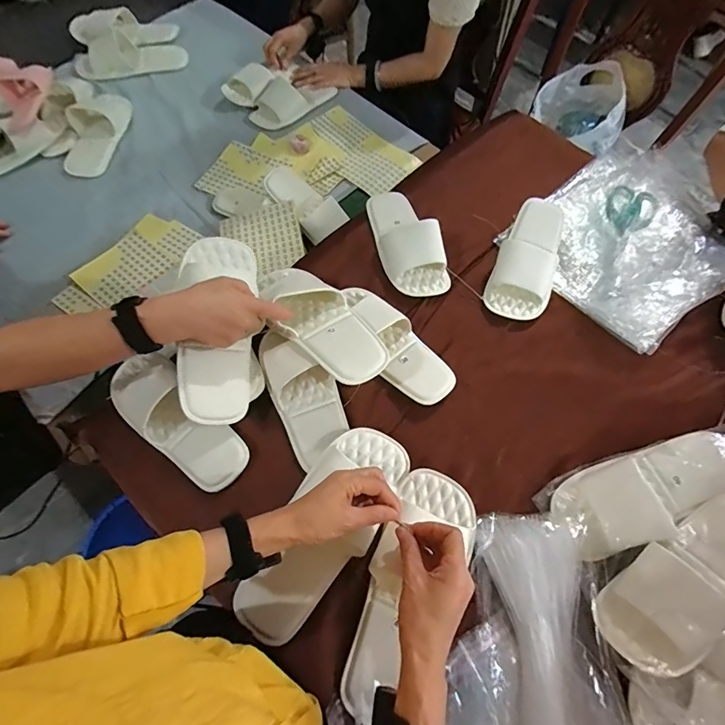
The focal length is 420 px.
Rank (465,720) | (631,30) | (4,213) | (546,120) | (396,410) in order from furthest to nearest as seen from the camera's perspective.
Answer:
(546,120)
(631,30)
(4,213)
(396,410)
(465,720)

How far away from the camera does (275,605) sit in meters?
0.480

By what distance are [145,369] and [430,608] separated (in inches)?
18.42

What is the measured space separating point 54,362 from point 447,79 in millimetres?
1184

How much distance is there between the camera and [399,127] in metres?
0.973

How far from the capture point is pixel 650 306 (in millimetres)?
630

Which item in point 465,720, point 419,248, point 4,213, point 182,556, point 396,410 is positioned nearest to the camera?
point 182,556

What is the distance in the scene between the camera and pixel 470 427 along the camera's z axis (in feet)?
1.932

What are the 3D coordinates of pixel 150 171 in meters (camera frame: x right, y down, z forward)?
(-0.470, -0.424, 0.920)

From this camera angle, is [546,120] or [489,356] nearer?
[489,356]

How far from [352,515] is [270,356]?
0.861ft

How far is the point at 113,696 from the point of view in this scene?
258 millimetres

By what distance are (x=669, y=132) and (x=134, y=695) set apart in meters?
1.393

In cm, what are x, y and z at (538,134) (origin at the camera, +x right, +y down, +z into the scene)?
(35.3, -45.8, 83.3)

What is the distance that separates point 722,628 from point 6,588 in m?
0.644

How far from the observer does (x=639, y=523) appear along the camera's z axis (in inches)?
19.43

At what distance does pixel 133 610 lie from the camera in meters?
0.329

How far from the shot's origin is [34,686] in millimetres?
239

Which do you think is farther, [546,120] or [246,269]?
[546,120]

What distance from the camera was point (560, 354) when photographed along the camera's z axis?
64.0 cm

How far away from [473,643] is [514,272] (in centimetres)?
50.9

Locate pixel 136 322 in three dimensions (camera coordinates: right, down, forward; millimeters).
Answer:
(-255, -46, 469)

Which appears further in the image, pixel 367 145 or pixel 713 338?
pixel 367 145
